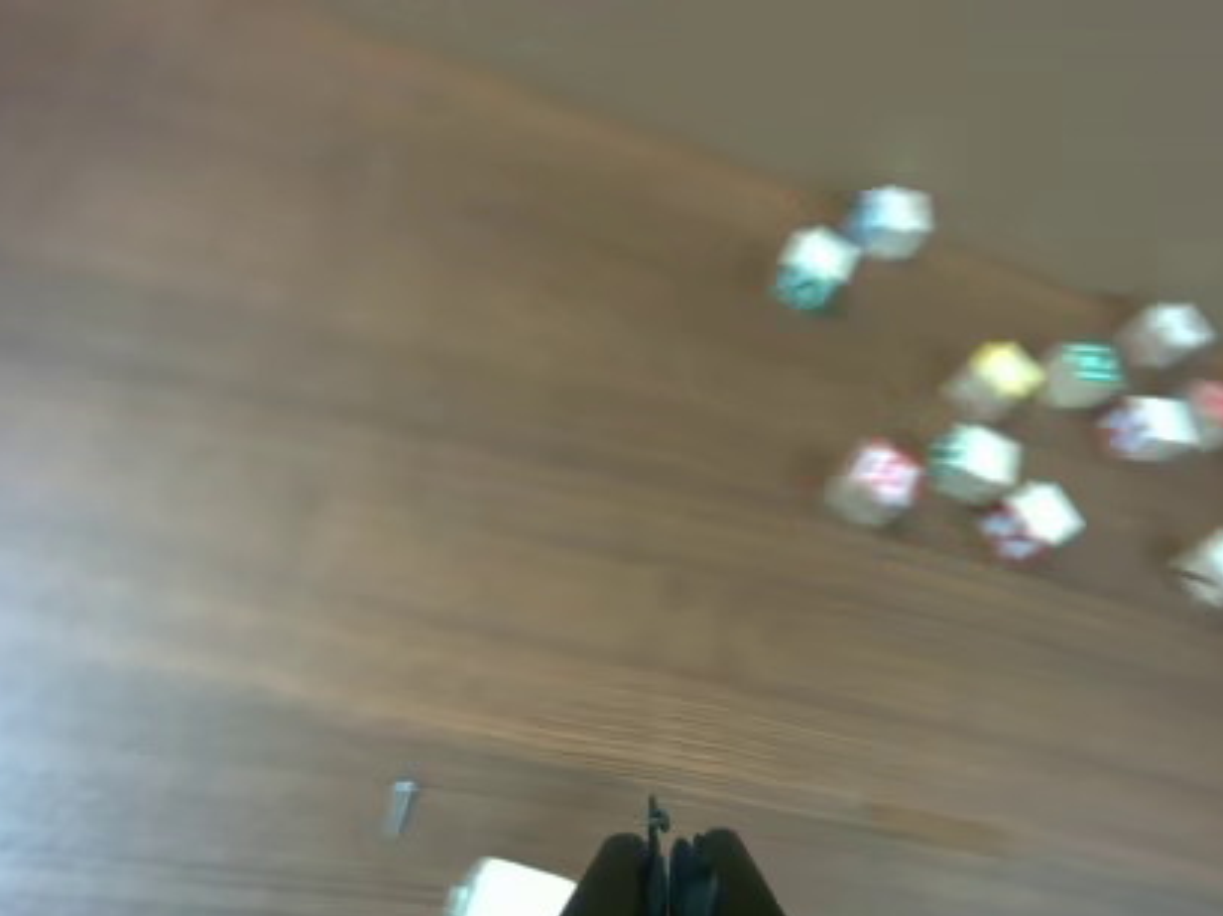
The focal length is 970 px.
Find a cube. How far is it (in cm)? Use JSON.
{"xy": [876, 486], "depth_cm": 49.6}
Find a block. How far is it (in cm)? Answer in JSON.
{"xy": [974, 456], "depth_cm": 52.4}
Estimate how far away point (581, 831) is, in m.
0.41
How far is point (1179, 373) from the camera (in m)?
0.66
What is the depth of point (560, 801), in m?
0.41
